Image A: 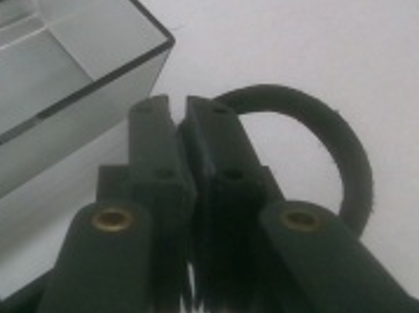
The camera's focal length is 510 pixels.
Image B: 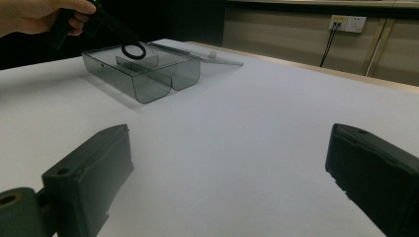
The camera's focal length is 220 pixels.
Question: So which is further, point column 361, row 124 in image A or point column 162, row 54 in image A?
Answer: Point column 361, row 124 in image A.

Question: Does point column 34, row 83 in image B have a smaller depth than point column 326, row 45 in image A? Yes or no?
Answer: No.

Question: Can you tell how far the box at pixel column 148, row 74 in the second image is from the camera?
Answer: 0.292m.

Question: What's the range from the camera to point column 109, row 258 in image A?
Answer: 0.064m.

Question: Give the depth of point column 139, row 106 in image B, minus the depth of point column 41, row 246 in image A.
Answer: 0.165m.

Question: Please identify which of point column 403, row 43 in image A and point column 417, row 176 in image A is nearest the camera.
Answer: Point column 417, row 176 in image A.

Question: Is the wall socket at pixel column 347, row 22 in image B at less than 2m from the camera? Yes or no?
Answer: Yes.

